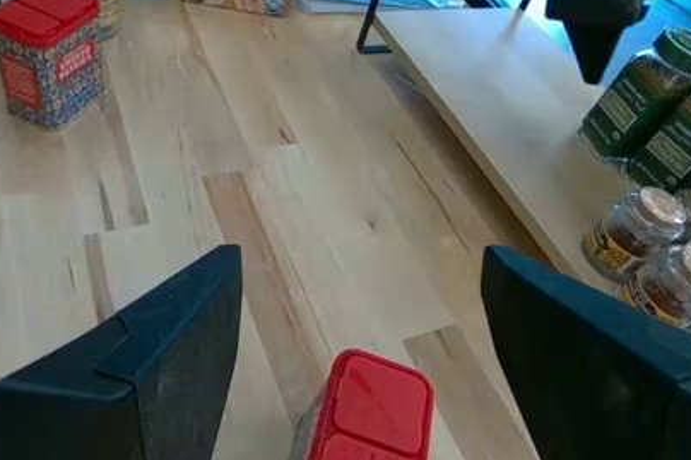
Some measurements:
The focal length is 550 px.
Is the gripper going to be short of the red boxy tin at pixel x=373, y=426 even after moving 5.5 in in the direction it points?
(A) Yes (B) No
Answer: (B)
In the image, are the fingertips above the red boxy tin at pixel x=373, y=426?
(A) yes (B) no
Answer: (A)
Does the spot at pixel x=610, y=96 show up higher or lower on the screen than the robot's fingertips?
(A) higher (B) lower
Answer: (A)
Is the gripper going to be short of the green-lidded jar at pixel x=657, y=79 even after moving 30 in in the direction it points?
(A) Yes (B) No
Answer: (B)
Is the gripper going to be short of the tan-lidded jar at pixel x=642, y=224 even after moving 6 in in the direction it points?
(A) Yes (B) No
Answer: (A)
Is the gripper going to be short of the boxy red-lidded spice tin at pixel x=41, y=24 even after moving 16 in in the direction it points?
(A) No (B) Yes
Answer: (A)
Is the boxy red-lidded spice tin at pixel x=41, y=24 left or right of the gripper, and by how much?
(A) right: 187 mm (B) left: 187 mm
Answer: (B)
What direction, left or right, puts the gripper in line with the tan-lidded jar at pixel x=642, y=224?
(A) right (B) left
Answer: (A)
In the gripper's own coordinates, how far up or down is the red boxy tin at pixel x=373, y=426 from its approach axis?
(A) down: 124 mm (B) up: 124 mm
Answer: (A)
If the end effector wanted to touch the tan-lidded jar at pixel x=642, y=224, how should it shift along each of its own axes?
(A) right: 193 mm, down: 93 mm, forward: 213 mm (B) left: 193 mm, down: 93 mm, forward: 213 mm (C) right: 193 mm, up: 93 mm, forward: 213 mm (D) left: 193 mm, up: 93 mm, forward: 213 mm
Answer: (A)
